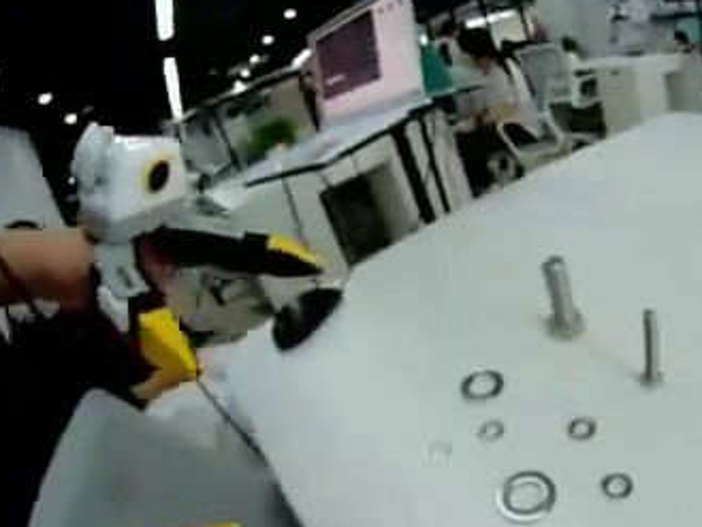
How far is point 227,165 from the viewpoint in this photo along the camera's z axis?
4444 mm

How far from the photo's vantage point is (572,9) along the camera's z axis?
139.48 inches

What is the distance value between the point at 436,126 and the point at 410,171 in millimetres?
1316

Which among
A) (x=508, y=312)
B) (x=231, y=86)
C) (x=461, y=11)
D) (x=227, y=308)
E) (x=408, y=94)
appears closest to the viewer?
(x=508, y=312)

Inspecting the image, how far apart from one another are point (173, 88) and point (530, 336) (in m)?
5.160

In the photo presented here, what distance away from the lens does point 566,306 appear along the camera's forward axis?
33.1 centimetres

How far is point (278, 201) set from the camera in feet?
7.032

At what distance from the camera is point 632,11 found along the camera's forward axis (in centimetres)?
307.7

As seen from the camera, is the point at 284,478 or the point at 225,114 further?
the point at 225,114

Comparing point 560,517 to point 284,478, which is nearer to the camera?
point 560,517

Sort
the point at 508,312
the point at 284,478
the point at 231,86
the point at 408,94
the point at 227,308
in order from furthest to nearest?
the point at 231,86
the point at 227,308
the point at 408,94
the point at 508,312
the point at 284,478

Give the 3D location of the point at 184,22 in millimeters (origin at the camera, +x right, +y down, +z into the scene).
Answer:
(-1933, -2607, 4169)

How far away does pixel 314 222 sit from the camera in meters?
2.192

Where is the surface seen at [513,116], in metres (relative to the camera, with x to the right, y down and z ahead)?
(0.801, -0.800, 2.191)

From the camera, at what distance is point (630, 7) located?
121.27 inches

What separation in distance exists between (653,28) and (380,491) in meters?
4.330

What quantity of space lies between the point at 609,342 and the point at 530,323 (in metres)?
0.081

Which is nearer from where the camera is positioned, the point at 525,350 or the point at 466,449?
the point at 466,449

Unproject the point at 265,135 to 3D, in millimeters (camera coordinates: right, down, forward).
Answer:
(-752, -1078, 3688)

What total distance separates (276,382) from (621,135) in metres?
0.859

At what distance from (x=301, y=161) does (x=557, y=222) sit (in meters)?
0.440

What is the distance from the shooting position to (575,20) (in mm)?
3569

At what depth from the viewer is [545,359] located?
329 mm
